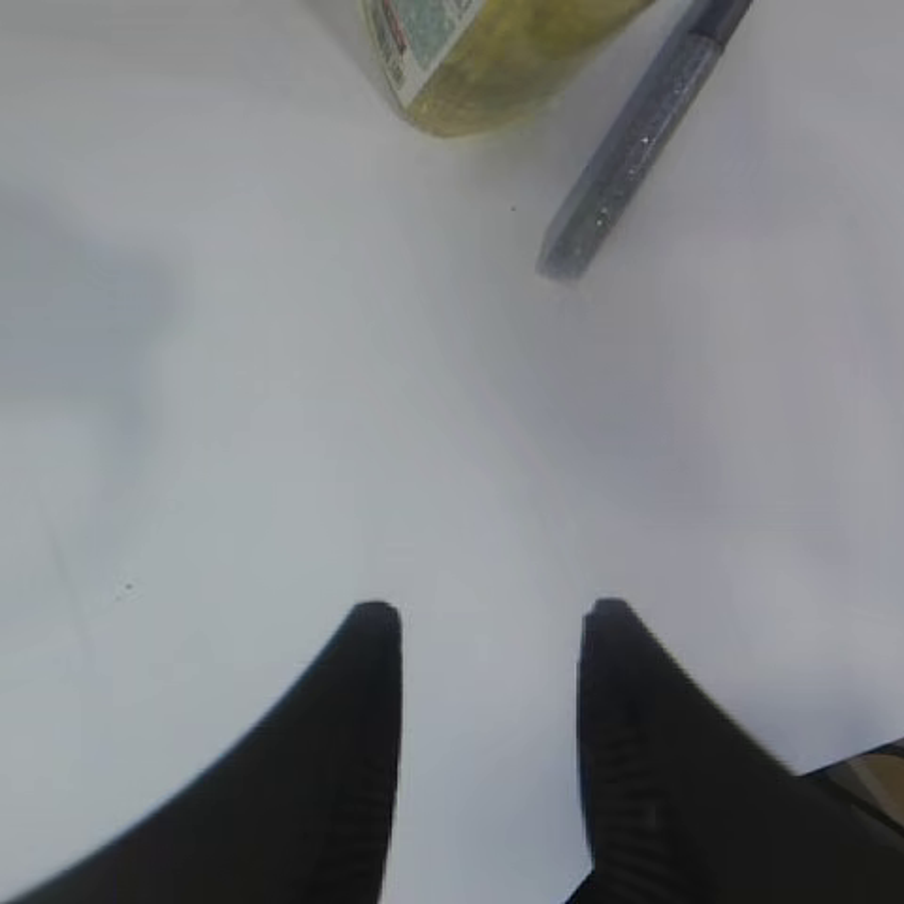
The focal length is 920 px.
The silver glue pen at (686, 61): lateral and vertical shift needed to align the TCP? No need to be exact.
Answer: right by 69 mm, then up by 73 mm
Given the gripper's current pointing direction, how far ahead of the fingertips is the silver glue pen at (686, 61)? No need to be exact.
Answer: about 245 mm
